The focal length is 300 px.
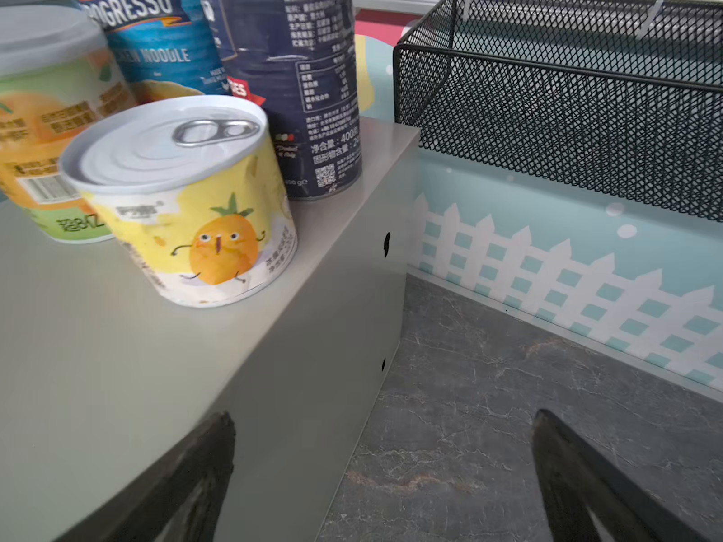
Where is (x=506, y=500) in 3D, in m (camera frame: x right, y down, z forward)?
(0.183, 0.270, 0.380)

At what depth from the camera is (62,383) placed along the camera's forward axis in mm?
130

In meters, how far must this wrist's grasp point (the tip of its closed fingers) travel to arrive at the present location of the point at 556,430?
0.050

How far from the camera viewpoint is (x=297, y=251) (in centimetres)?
17.1

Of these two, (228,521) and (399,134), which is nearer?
(228,521)

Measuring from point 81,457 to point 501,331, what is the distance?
542mm

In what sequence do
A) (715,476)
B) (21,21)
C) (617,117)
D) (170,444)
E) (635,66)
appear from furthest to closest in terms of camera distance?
(715,476) → (635,66) → (617,117) → (21,21) → (170,444)

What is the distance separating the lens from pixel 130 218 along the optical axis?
113 millimetres

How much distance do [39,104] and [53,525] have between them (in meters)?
0.149

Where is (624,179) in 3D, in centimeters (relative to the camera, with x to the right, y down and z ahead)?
(20.3, -6.6, 21.8)

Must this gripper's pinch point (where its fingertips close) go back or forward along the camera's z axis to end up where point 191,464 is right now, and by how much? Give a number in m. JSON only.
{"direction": "back", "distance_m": 0.017}

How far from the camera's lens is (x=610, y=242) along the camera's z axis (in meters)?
0.415

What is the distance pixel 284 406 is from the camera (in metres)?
0.178

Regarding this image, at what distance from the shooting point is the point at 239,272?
5.66 inches

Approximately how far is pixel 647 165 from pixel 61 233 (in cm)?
37.7

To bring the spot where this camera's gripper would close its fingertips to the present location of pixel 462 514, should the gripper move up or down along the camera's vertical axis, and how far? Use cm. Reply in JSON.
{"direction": "down", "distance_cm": 23.2}

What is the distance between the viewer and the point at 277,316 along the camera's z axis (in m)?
0.144

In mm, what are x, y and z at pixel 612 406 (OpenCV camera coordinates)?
(381, 191, 441)

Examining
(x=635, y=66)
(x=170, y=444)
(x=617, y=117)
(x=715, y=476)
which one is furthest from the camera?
(x=715, y=476)

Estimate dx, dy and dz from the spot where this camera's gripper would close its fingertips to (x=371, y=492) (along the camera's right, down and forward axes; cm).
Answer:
(0.9, 21.6, 29.9)

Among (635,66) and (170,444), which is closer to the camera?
(170,444)

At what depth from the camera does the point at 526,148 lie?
0.237 m

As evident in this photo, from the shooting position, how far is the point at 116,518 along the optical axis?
0.193 feet

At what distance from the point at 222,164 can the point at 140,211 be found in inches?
1.24

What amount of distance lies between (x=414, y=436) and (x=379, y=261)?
0.944 ft

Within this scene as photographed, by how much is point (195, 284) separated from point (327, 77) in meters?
0.112

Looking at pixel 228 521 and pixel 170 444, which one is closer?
pixel 170 444
